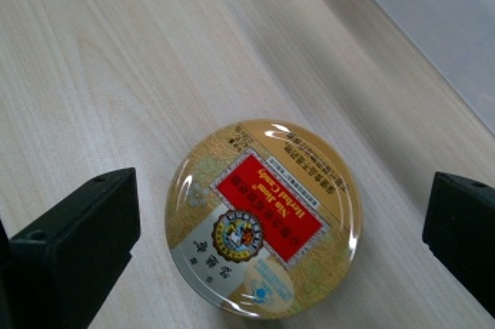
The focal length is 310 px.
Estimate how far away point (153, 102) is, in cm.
14.6
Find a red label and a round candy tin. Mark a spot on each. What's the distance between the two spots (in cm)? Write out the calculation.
Red label: at (255, 193), depth ≈ 11.1 cm
Round candy tin: at (263, 219), depth ≈ 10.9 cm
Gap in the image plane ≈ 0.9 cm
Depth gap = 11.1 - 10.9 = 0.2 cm
Distance = sqrt(gap in the image plane^2 + depth gap^2) = sqrt(0.9^2 + 0.2^2) = 0.9 cm
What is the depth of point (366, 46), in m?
0.147
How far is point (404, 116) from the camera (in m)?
0.139
